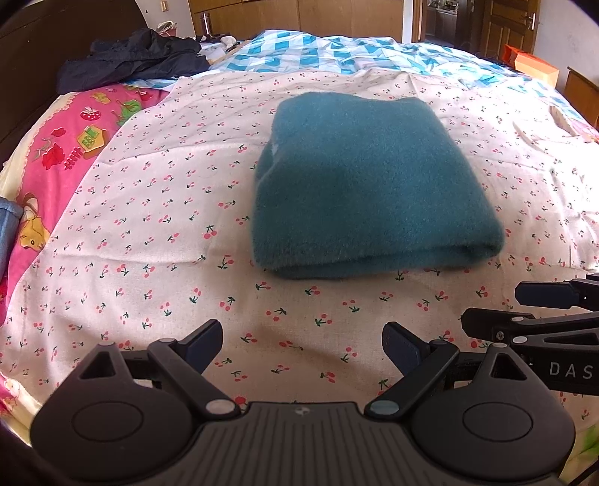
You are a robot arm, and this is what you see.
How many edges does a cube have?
A cube has 12 edges.
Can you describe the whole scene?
A folded teal item of soft fabric lies on a pale sheet with a small red cherry print, spread over a bed. Around it are a blue and white checked cloth, a bright pink patterned cloth and a dark bundle of fabric, with wooden furniture and a door behind. Black gripper parts show along the bottom and right of the view.
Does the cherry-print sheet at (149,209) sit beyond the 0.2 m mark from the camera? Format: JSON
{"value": true}
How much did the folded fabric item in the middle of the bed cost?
Can't tell from a photo
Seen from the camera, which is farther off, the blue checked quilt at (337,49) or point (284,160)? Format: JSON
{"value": "blue checked quilt at (337,49)"}
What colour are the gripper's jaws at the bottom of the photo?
Black
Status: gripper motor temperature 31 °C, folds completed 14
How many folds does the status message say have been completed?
The status message says 14 folds have been completed.
